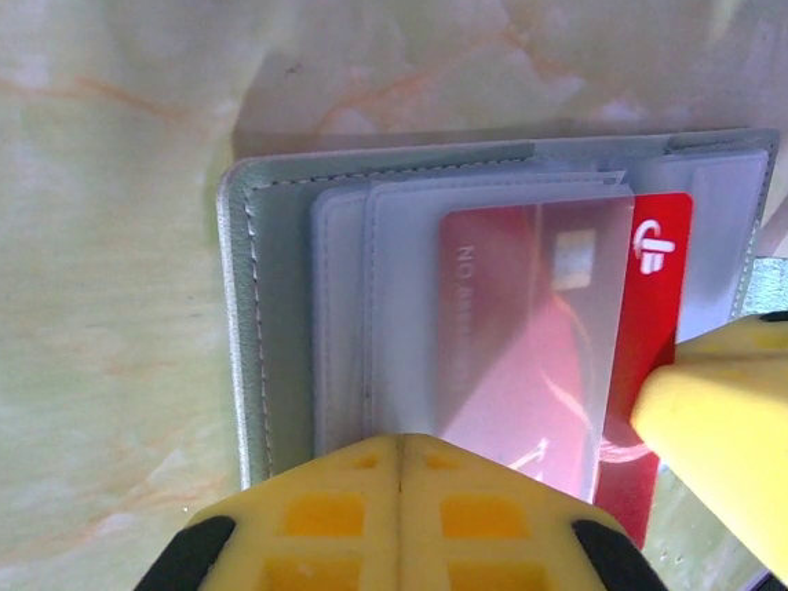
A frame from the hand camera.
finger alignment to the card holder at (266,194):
2 cm to the left; 4 cm up
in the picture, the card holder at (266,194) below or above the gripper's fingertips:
Above
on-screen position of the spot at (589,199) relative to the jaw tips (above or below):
Above
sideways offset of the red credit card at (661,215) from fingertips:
5 cm to the right
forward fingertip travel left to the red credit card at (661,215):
3 cm
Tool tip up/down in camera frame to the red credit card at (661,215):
Up
